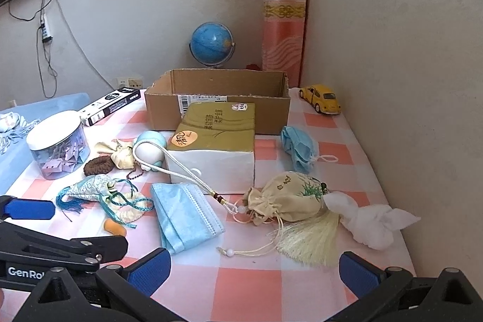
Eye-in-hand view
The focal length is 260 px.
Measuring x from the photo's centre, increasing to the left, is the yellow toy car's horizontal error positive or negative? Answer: negative
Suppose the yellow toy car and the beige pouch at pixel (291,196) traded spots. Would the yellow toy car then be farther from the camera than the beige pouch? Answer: no
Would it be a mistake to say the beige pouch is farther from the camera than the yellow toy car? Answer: yes
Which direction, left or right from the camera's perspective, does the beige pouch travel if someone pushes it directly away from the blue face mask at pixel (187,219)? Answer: right
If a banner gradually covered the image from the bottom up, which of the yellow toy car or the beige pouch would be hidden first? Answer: the beige pouch
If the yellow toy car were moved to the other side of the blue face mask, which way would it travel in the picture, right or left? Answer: left
